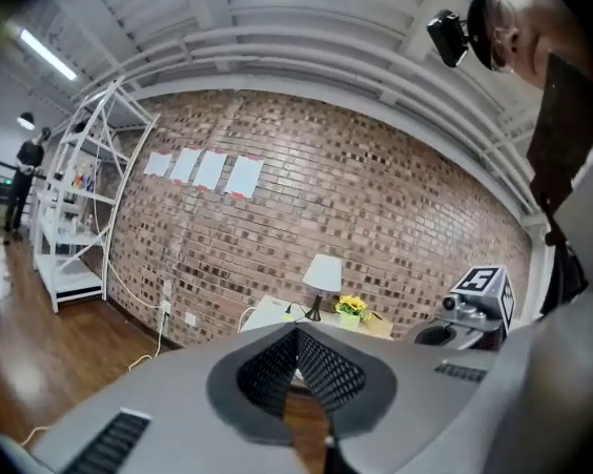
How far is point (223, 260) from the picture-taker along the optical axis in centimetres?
98.3

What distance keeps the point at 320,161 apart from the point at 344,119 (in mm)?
482

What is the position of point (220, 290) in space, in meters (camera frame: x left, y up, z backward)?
(0.509, -0.356, -0.962)

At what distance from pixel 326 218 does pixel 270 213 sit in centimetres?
36.3

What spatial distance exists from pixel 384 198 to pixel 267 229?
848mm

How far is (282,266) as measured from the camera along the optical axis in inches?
39.02

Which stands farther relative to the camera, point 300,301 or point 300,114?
point 300,114

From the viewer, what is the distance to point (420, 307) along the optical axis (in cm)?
98.0

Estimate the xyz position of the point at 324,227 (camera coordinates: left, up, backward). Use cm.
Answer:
(-18.1, 6.2, -102.0)

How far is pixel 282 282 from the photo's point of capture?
982mm

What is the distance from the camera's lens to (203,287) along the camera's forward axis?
0.96 m

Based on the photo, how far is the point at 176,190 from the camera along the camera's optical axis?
101.8 centimetres

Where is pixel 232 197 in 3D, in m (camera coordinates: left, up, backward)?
(0.431, 0.276, -1.024)

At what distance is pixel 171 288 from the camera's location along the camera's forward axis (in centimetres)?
94.6

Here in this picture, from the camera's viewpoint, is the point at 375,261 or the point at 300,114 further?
the point at 300,114

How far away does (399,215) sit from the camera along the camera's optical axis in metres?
1.04

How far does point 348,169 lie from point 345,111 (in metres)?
0.58

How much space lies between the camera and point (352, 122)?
3.635ft

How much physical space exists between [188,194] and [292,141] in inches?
33.76

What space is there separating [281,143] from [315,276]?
95.6cm

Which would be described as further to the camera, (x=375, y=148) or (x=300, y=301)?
(x=375, y=148)
